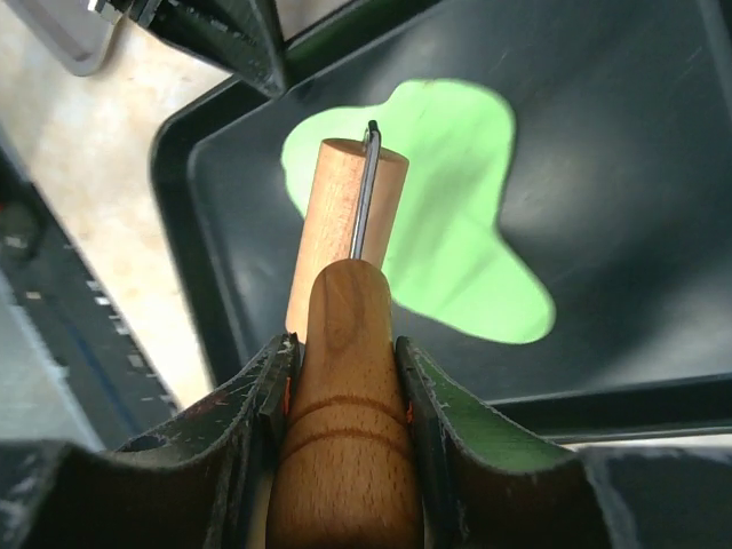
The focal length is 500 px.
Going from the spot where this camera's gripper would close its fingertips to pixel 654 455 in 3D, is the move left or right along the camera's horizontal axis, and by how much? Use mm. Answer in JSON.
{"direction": "right", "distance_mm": 26}

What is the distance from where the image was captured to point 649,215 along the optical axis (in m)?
0.225

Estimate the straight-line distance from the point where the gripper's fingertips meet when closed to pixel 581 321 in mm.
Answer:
149

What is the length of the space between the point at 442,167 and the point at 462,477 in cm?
22.0

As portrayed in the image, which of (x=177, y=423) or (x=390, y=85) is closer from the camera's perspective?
(x=177, y=423)

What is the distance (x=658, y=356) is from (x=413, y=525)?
19.2 cm

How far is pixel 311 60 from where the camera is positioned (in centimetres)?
28.8

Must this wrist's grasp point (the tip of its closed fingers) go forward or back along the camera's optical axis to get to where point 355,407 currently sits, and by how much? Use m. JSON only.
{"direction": "back", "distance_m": 0.045}

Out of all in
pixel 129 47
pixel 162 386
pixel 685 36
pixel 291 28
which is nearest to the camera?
pixel 685 36

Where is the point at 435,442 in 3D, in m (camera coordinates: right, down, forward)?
(0.012, 0.029, 0.085)

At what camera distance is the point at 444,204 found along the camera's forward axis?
26.8 centimetres

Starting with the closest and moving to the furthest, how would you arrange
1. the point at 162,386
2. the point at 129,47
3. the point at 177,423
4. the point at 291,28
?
the point at 177,423
the point at 291,28
the point at 129,47
the point at 162,386

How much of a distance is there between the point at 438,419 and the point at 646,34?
0.214m

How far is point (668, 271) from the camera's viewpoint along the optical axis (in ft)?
0.737

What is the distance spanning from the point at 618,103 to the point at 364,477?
21.1 centimetres

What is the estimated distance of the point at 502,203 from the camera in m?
0.256

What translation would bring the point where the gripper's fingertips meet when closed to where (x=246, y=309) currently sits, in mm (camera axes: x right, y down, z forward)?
(-81, 4, 206)

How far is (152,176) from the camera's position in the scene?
347 mm

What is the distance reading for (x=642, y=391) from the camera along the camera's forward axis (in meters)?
0.237

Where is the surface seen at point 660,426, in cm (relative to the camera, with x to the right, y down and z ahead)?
(13.3, 6.8, 22.2)

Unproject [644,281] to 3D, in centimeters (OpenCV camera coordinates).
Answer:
(12.9, 0.3, 23.0)

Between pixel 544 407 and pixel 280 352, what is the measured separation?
0.598ft

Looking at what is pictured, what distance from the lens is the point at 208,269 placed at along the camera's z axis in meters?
0.360

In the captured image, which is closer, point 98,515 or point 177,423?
point 98,515

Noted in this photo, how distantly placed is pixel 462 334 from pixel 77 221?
14.36 inches

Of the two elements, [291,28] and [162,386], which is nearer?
[291,28]

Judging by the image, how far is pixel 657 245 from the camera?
225 millimetres
